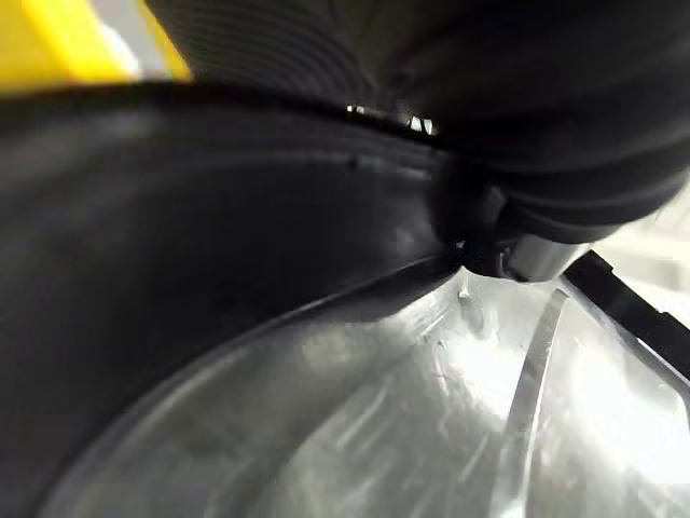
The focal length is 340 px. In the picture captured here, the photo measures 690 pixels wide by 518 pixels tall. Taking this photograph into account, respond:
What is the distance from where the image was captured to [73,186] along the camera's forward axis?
0.086 m

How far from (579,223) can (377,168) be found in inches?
2.18

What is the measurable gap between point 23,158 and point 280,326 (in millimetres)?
79

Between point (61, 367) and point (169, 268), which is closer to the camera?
point (61, 367)

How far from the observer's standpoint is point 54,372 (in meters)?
0.070

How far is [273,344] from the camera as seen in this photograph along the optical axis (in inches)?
4.81

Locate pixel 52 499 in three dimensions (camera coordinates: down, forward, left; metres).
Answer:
(0.049, 0.074, 0.066)

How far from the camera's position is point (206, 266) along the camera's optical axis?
0.107 metres

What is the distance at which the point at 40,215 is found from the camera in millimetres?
81

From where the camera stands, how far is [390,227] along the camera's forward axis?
4.20 inches

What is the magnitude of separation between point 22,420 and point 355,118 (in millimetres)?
96

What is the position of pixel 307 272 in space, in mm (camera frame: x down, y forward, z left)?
(-2, 102, 14)

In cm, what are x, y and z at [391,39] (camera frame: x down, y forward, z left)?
(-4.3, 6.1, -0.7)

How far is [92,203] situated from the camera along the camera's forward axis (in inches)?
3.42

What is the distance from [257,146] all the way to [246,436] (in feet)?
0.342

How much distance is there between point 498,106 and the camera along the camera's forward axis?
64mm

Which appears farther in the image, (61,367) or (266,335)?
(266,335)

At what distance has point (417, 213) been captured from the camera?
107 millimetres

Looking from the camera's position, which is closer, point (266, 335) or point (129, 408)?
point (129, 408)
